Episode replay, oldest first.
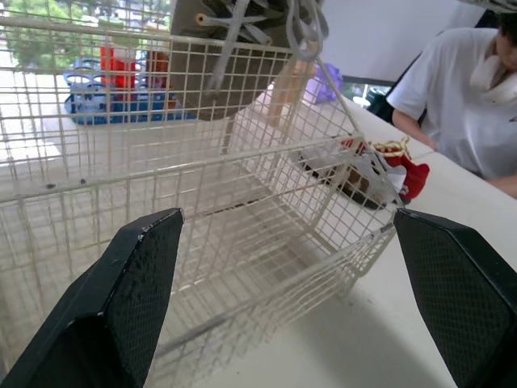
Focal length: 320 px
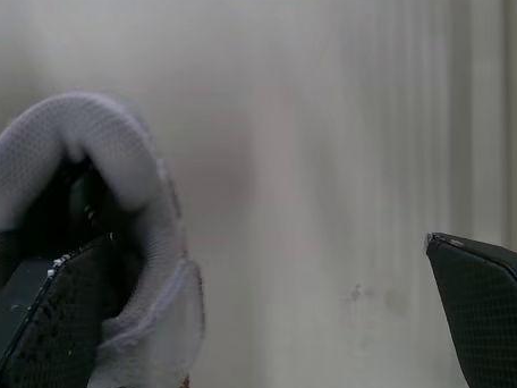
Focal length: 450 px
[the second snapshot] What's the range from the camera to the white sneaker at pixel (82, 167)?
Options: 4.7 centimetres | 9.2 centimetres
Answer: 9.2 centimetres
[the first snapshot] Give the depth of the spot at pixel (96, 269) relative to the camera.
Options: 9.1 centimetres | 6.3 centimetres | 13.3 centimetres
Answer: 6.3 centimetres
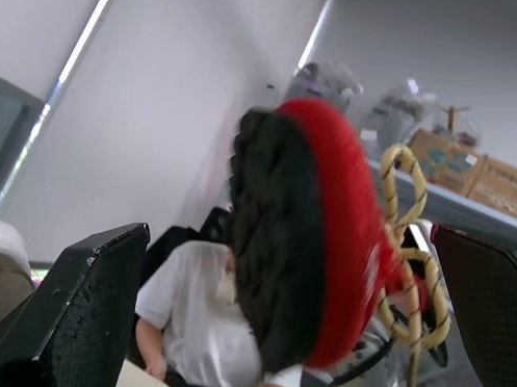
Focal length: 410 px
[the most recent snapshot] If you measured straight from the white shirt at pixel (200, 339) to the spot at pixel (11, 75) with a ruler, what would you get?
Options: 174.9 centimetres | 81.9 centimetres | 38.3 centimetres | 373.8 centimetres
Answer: 81.9 centimetres
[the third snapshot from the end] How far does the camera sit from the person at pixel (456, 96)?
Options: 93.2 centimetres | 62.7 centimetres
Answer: 93.2 centimetres
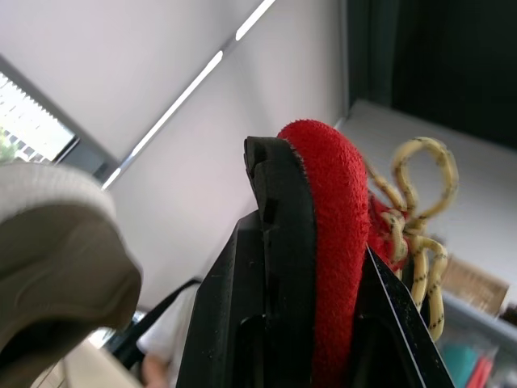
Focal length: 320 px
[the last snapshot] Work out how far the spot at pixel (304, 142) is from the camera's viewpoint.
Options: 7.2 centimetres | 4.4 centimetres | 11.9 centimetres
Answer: 7.2 centimetres
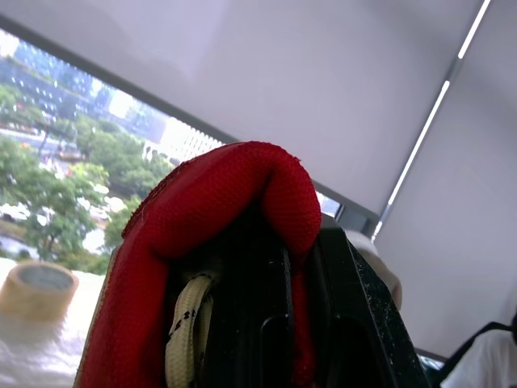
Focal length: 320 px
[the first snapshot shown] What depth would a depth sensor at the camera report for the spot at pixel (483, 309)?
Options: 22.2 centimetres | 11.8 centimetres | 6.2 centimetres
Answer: 6.2 centimetres
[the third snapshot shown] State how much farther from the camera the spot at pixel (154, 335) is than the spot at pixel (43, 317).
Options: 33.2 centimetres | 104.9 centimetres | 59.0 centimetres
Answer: 104.9 centimetres
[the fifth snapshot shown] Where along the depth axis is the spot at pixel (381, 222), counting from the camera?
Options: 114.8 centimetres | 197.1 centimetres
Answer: 114.8 centimetres
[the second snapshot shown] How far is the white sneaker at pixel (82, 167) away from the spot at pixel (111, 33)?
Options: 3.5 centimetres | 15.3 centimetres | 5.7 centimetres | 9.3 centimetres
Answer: 5.7 centimetres
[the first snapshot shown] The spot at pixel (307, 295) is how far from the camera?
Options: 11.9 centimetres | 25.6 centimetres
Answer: 25.6 centimetres
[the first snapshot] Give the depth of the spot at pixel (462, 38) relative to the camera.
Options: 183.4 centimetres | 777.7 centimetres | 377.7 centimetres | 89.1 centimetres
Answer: 89.1 centimetres
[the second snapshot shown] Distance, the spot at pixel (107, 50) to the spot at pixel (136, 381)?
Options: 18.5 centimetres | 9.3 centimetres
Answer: 9.3 centimetres
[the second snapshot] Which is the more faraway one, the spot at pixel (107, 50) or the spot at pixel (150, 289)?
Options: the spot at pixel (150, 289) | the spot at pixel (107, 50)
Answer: the spot at pixel (107, 50)
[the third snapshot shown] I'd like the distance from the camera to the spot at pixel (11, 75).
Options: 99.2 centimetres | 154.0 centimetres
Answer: 99.2 centimetres
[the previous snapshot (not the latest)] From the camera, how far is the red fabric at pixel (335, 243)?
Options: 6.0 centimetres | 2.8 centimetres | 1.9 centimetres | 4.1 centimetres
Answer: 6.0 centimetres
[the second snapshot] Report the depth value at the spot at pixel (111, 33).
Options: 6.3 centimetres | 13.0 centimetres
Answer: 13.0 centimetres
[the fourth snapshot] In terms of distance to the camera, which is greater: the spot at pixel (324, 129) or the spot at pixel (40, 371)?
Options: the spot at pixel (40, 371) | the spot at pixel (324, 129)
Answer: the spot at pixel (40, 371)
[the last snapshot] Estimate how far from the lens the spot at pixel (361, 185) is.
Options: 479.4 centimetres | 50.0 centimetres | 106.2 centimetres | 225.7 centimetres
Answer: 106.2 centimetres
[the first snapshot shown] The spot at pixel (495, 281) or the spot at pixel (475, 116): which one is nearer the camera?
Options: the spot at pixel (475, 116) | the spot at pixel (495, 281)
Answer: the spot at pixel (495, 281)
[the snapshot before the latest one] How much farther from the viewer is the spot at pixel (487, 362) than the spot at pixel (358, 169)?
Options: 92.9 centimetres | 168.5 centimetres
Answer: 92.9 centimetres
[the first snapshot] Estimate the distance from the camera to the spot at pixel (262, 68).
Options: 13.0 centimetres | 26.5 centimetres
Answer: 26.5 centimetres
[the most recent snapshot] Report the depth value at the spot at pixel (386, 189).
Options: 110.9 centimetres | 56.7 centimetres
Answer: 110.9 centimetres
